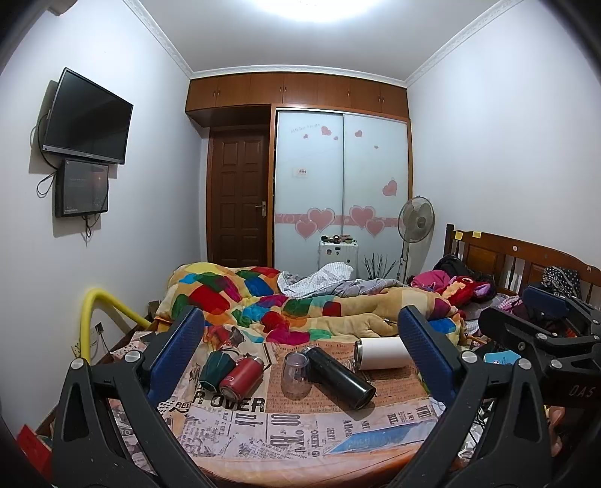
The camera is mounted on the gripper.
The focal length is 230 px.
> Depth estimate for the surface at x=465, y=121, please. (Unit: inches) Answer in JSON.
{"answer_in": 50.6}
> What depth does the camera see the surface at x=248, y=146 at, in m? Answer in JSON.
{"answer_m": 2.829}
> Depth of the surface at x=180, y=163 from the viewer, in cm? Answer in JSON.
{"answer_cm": 223.3}
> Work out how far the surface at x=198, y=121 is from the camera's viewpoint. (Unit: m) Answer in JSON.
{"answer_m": 2.464}
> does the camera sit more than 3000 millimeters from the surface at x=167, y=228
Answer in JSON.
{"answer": false}
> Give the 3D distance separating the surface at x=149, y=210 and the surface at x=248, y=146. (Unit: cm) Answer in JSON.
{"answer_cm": 164.4}
